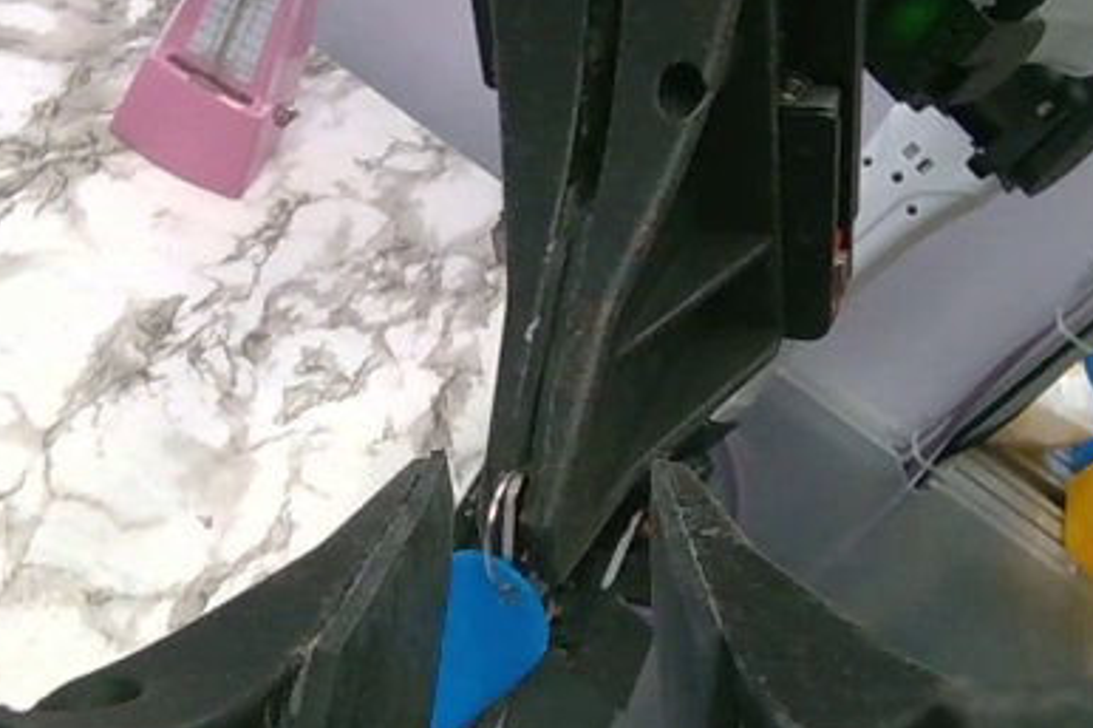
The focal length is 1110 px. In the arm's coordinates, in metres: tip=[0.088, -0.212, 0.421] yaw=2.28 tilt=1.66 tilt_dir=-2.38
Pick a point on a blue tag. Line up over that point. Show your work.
Blue tag: pixel (496, 630)
Spot straight below the gripper: (473, 577)
Offset right in the picture ≈ 0.007 m
Offset up in the picture ≈ -0.004 m
Picture right, in the arm's axes = (cos(yaw), sin(yaw)) = (cos(2.28), sin(2.28)) = (-0.651, 0.759)
Picture up, in the arm's axes = (-sin(yaw), cos(yaw)) = (-0.759, -0.651)
Move = offset right × picture right + offset up × picture up = 0.007 × (-0.651, 0.759) + (-0.004) × (-0.759, -0.651) = (-0.002, 0.008) m
Target = tip + move = (0.088, -0.212) + (-0.002, 0.008) = (0.086, -0.204) m
Distance to move = √((-0.002)² + 0.008²) = 0.008 m
Lined up before the move (within 0.02 m)? 0.008 < 0.02, so yes
